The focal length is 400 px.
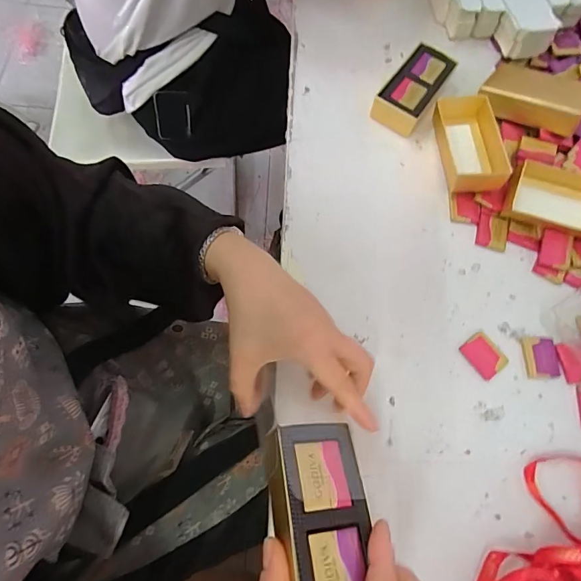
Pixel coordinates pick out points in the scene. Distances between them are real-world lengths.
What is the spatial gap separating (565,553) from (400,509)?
4.92 inches

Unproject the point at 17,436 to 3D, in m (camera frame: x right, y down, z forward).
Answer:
(-0.189, 0.101, 0.278)

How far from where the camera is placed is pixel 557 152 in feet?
1.522

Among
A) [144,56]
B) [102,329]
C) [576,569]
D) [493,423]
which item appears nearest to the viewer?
[576,569]

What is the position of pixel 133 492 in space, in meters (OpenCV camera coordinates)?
(-0.159, 0.205, 0.406)

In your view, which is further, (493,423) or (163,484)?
(163,484)

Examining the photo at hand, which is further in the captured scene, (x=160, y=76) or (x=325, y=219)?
(x=160, y=76)

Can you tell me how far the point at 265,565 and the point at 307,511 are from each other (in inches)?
1.38

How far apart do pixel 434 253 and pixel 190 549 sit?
406 millimetres

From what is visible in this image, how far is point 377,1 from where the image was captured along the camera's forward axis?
57.5 centimetres

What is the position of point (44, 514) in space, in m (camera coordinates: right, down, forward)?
(-0.173, 0.158, 0.283)

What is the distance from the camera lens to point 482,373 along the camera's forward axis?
15.39 inches

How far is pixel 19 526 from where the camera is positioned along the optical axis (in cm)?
26.8

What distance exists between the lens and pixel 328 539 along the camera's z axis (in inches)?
8.86

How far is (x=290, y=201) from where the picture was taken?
0.442m

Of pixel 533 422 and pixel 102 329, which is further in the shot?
pixel 102 329

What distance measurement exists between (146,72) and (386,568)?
0.735 meters

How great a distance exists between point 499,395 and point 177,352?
0.366m

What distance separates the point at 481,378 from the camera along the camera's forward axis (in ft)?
1.283

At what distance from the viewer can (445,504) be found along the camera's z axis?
35.0 centimetres

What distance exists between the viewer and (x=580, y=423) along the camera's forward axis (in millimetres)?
388

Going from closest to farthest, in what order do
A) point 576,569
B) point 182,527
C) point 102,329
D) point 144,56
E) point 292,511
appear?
point 292,511
point 576,569
point 182,527
point 102,329
point 144,56

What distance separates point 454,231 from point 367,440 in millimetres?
244
